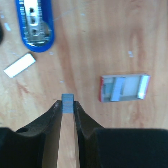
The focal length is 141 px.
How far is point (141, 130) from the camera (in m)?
0.03
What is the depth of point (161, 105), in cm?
23.1
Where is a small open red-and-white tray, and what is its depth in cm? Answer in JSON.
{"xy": [124, 87], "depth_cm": 20.1}
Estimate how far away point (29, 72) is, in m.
0.18
